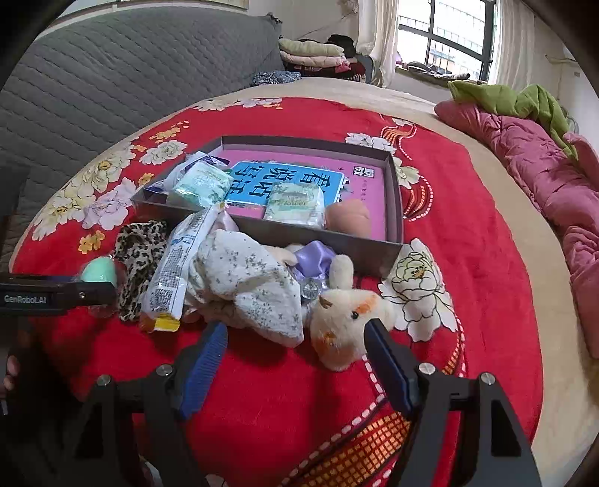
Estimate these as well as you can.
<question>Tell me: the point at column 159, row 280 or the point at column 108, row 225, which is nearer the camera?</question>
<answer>the point at column 159, row 280</answer>
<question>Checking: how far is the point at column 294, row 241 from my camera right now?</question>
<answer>18.8 cm</answer>
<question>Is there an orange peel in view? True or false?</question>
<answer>false</answer>
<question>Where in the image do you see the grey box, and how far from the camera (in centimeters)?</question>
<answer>column 393, row 202, 22.8 cm</answer>
